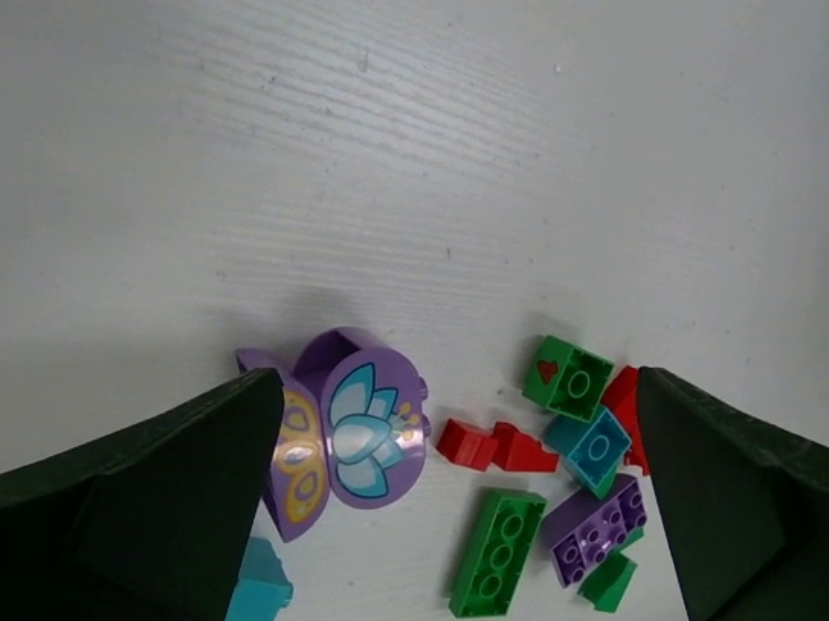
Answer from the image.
Input: From the wrist camera's view, which side of the purple brick seen at column 587, row 527 faces away from the gripper: left or right?
Output: right
Input: If the gripper moves left in the camera's view, relative to the purple brick seen at column 587, row 527 is it heading away from it or toward it?
Output: away from it
